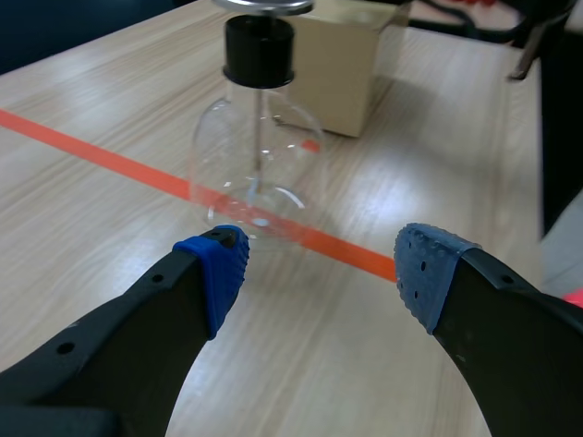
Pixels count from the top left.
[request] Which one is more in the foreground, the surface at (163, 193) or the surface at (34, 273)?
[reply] the surface at (34, 273)
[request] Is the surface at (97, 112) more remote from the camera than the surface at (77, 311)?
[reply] yes
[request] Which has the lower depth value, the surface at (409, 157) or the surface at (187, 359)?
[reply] the surface at (187, 359)
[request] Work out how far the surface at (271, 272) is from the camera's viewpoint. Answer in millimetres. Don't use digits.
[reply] two hundred forty-eight millimetres
